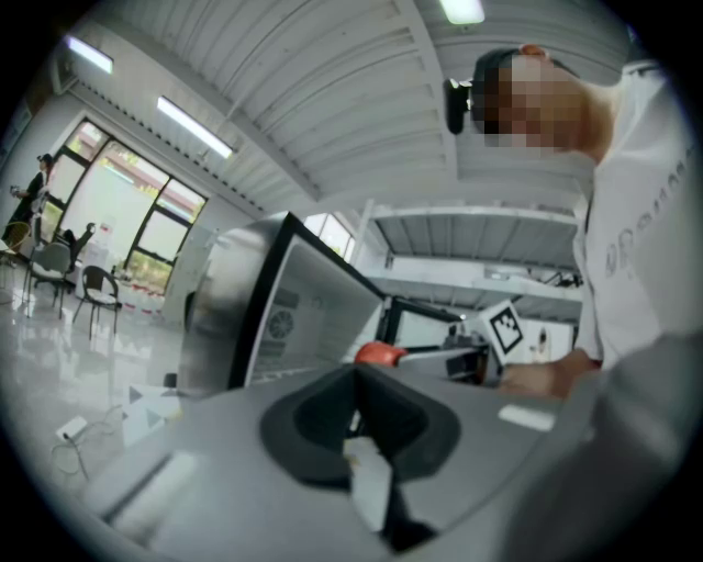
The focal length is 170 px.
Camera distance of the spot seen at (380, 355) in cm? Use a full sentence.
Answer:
From where the picture was taken, the spot seen at (380, 355) is about 17.8 cm away.
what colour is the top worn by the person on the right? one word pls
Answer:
White
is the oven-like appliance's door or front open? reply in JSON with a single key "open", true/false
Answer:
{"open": true}
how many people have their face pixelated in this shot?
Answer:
One person has a pixelated face.
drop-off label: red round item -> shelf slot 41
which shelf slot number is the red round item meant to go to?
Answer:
It should go to shelf slot 41.
